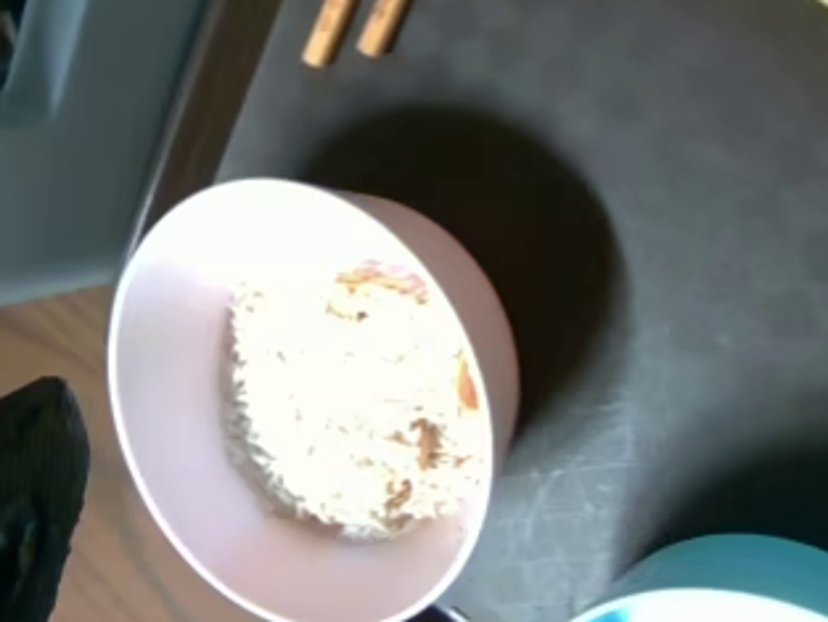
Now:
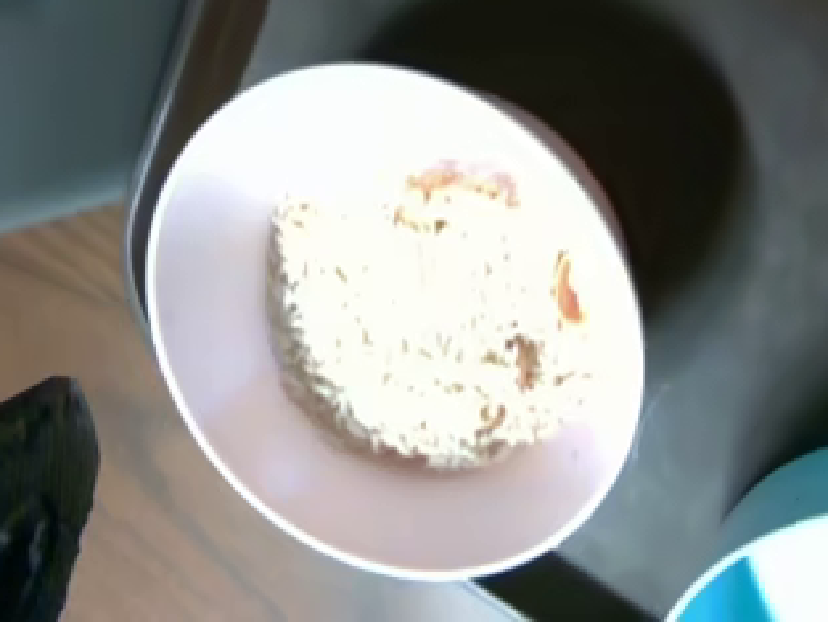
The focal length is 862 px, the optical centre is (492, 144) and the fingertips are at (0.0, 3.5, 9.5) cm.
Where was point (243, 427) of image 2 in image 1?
[189, 489]
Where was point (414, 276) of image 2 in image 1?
[338, 360]
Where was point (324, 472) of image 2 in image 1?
[255, 534]
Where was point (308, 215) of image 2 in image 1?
[259, 302]
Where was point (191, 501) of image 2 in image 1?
[155, 560]
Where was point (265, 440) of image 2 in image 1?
[207, 502]
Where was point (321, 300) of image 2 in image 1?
[263, 378]
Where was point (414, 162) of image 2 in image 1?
[342, 262]
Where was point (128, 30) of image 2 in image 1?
[115, 141]
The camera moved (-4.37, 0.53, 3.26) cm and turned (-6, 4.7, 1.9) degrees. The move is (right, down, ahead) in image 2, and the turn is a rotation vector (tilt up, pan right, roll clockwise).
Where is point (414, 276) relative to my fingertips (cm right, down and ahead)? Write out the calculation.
In image 1: (338, 360)
Lens distortion: small
Corrected for the turn = (338, 360) rotated by (6, -4.7, -1.9) degrees = (274, 275)
Parallax in x = 274 − 414 = -140 px
Pixels from centre = 274 − 492 = -218 px
Depth = (focal length × move right − pixels from centre × move ahead) / parallax = (862 × (-4.37) − (-218) × 3.26) / (-140) = (-3766.94 − (-710.68)) / (-140) = -3056.26 / (-140) = 21.8 cm
Right of the camera = (x − centre x) × depth / focal length = (414 − 492) × 21.8 / 862 = -2.0 cm
Down from the camera = (y − centre y) × depth / focal length = (276 − 144) × 21.8 / 862 = 3.3 cm
From the fingertips = (right, down, depth) − fingertips = (-2.0, 3.3, 21.8) − (0.0, 3.5, 9.5) = (-2.0, -0.2, 12.3) cm
If I closed now, would that point be between the fingertips? no
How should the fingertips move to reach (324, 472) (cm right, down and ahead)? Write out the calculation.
In image 1: (255, 534)
Lens distortion: small
Corrected for the turn = (255, 534) rotated by (6, -4.7, -1.9) degrees = (200, 447)
Parallax in x = 200 − 324 = -124 px
Pixels from centre = 200 − 492 = -292 px
Depth = (focal length × move right − pixels from centre × move ahead) / parallax = (862 × (-4.37) − (-292) × 3.26) / (-124) = (-3766.94 − (-951.92)) / (-124) = -2815.02 / (-124) = 22.7 cm
Right of the camera = (x − centre x) × depth / focal length = (324 − 492) × 22.7 / 862 = -4.4 cm
Down from the camera = (y − centre y) × depth / focal length = (472 − 144) × 22.7 / 862 = 8.6 cm
From the fingertips = (right, down, depth) − fingertips = (-4.4, 8.6, 22.7) − (0.0, 3.5, 9.5) = (-4.4, 5.1, 13.2) cm
If I closed now, would that point be between the fingertips? no
